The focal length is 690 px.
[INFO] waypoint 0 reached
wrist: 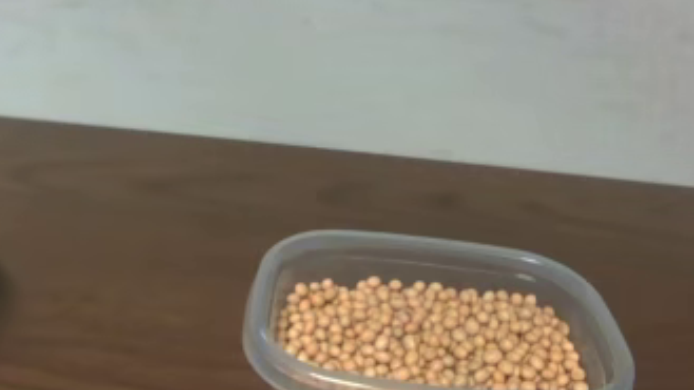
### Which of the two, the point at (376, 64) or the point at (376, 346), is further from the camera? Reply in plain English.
Comparing the point at (376, 64) with the point at (376, 346), the object at greater depth is the point at (376, 64).

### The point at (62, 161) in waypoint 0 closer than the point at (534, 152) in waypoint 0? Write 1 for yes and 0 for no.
1

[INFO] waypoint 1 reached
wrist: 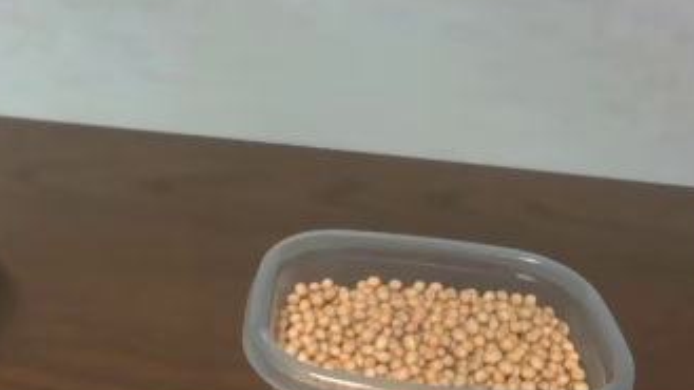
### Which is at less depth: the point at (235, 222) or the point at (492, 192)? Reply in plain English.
Checking the point at (235, 222) against the point at (492, 192), the one with less depth is the point at (235, 222).

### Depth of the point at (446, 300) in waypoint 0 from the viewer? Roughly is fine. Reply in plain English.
In camera coordinates, the point at (446, 300) in waypoint 0 has a depth of 329 mm.

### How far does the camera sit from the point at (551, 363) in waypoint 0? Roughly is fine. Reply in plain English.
Seen from the camera, the point at (551, 363) in waypoint 0 lies at a depth of 297 mm.

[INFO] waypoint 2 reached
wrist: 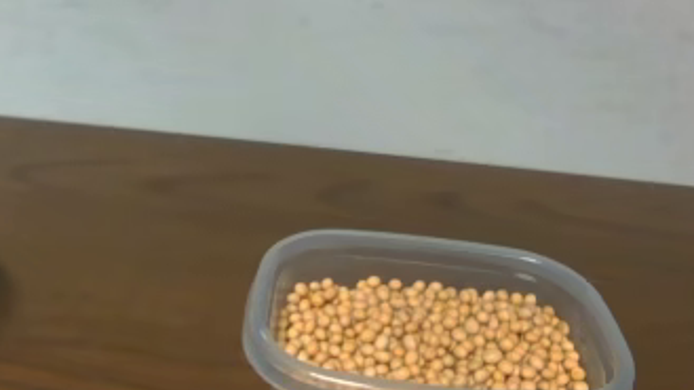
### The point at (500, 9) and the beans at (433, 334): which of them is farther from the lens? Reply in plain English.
Between the point at (500, 9) and the beans at (433, 334), the object deeper in the scene is the point at (500, 9).

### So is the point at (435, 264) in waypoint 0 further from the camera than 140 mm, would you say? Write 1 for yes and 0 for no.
1

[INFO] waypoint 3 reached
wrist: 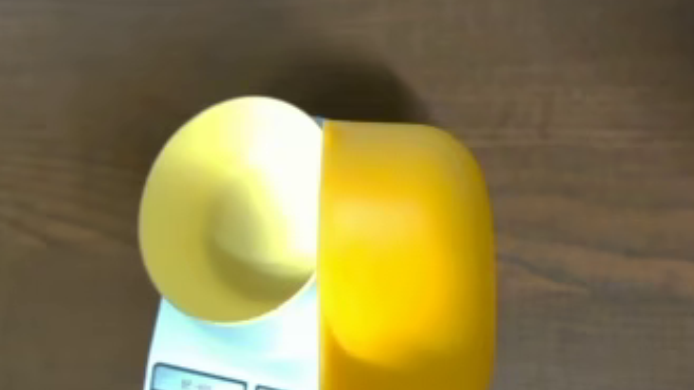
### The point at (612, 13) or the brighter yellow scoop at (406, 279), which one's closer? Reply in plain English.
Looking at the brighter yellow scoop at (406, 279) and the point at (612, 13), what sits nearer the lens is the brighter yellow scoop at (406, 279).

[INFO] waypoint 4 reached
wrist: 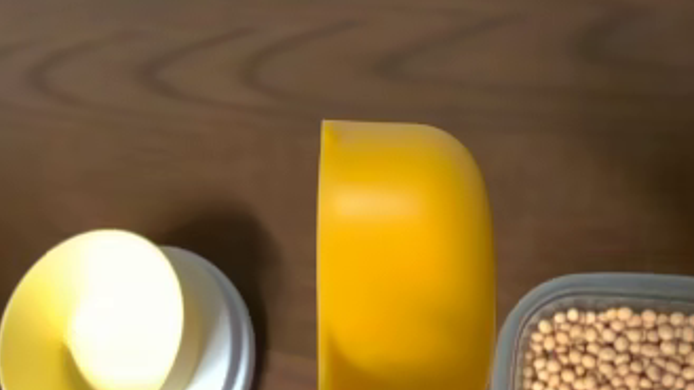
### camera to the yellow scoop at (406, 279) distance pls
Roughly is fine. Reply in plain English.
The estimated depth of the yellow scoop at (406, 279) from the camera is 106 mm.

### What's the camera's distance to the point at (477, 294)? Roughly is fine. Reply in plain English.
The z-distance from the camera to the point at (477, 294) is 109 mm.

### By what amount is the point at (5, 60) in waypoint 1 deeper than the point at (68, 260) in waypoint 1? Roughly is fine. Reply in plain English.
With the point at (68, 260) in waypoint 1 set to zero depth, the point at (5, 60) in waypoint 1 sits at 159 mm.

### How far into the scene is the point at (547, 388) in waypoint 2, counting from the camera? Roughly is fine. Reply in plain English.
The z-distance from the camera to the point at (547, 388) in waypoint 2 is 285 mm.

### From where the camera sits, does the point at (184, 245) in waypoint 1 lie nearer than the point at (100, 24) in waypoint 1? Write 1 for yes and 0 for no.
1

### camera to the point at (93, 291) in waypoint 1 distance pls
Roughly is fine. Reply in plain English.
The depth at the point at (93, 291) in waypoint 1 is 398 mm.

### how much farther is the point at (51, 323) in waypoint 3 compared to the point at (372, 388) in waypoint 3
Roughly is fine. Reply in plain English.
Relative to the point at (372, 388) in waypoint 3, the point at (51, 323) in waypoint 3 is further back by 376 mm.

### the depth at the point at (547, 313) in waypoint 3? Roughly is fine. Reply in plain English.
From the lens, the point at (547, 313) in waypoint 3 is about 359 mm away.

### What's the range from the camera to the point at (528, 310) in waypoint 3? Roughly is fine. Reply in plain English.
The range from the camera to the point at (528, 310) in waypoint 3 is 363 mm.

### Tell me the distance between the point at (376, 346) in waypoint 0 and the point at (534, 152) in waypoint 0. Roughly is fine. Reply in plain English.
The segment joining the point at (376, 346) in waypoint 0 and the point at (534, 152) in waypoint 0 has a length of 398 mm.

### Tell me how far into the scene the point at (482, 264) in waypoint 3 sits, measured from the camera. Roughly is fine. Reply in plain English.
The depth of the point at (482, 264) in waypoint 3 is 110 mm.

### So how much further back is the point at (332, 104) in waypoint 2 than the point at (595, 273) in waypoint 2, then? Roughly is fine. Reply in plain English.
The point at (332, 104) in waypoint 2 is farther from the camera than the point at (595, 273) in waypoint 2 by 119 mm.

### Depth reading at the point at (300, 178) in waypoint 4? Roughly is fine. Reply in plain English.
From the lens, the point at (300, 178) in waypoint 4 is about 475 mm away.

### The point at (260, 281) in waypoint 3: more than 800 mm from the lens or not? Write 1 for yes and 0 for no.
0

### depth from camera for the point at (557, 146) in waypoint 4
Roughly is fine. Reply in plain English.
The point at (557, 146) in waypoint 4 appears at a camera distance of 441 mm.

